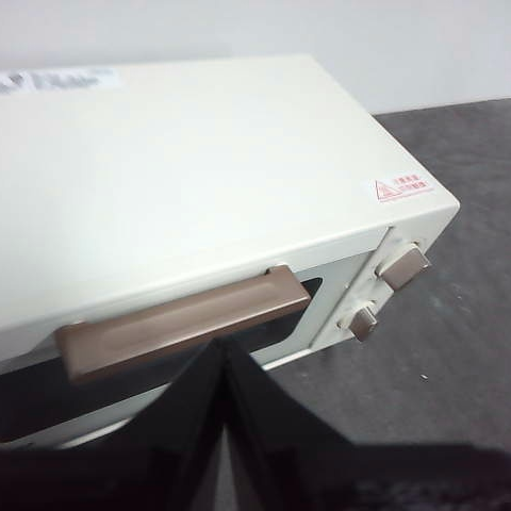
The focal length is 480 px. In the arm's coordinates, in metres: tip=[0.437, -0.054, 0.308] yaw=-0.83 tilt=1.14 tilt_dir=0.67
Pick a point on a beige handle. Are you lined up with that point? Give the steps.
Beige handle: pixel (95, 350)
Where the gripper would land if lowered straight down: (188, 493)
Offset right in the picture ≈ -0.048 m
Offset up in the picture ≈ 0.064 m
Picture right, in the arm's axes = (cos(yaw), sin(yaw)) = (cos(-0.83), sin(-0.83)) = (0.675, -0.738)
Picture up, in the arm's axes = (-sin(yaw), cos(yaw)) = (0.738, 0.675)
Move = offset right × picture right + offset up × picture up = -0.048 × (0.675, -0.738) + 0.064 × (0.738, 0.675) = (0.015, 0.079) m
Target = tip + move = (0.437, -0.054) + (0.015, 0.079) = (0.452, 0.025) m
Length of the move = √(0.015² + 0.079²) = 0.080 m
Lined up (within 0.02 m)? 0.080 ≥ 0.02, so no
